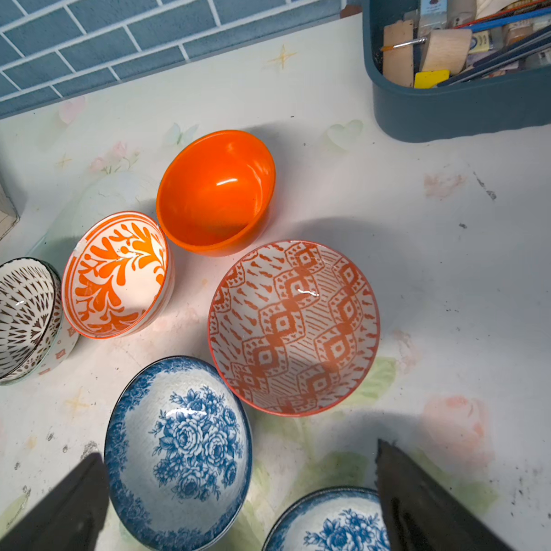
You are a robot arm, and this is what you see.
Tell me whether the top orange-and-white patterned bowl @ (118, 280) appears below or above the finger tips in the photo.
Above.
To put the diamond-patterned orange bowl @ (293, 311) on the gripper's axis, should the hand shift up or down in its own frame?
Down.
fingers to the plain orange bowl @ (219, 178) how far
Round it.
26 centimeters.
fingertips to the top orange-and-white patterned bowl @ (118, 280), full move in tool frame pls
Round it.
Left: 12 centimeters, down: 5 centimeters, forward: 23 centimeters.
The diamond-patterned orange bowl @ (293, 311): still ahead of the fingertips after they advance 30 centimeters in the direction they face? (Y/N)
N.
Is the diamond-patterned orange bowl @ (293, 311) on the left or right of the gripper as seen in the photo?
Right.
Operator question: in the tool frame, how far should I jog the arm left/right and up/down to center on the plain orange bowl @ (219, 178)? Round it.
Left: 2 centimeters, up: 4 centimeters.
